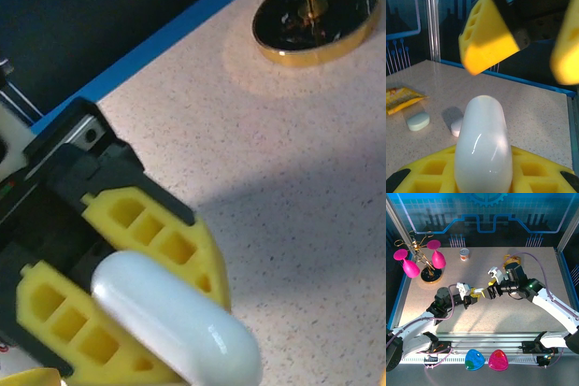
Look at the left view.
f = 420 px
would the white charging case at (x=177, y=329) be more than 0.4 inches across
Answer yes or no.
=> Yes.
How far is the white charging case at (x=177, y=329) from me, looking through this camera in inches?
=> 4.4
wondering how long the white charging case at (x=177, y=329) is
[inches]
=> 2.3
